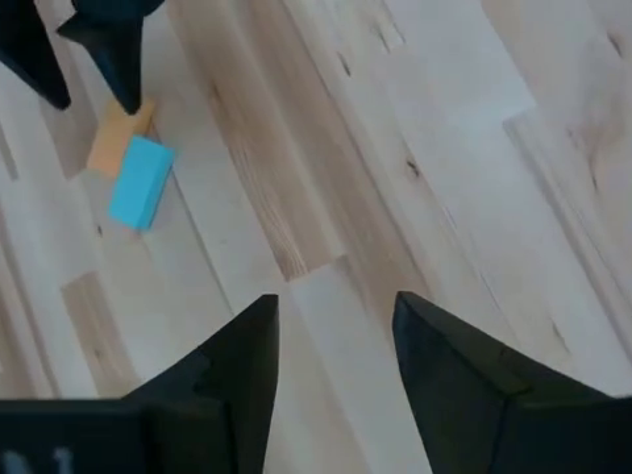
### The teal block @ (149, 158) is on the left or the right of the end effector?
Left.

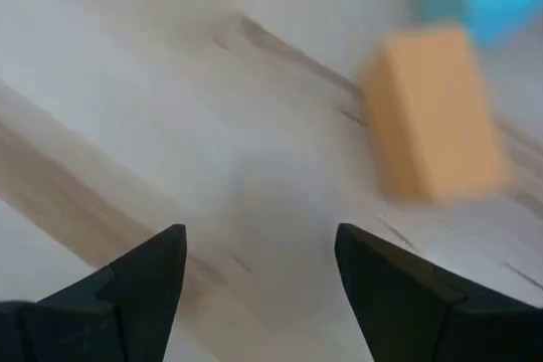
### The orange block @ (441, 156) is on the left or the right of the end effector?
Right.

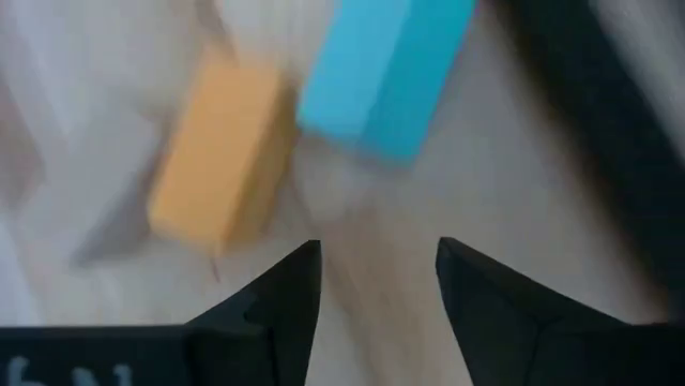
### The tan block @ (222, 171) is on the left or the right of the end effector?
Left.

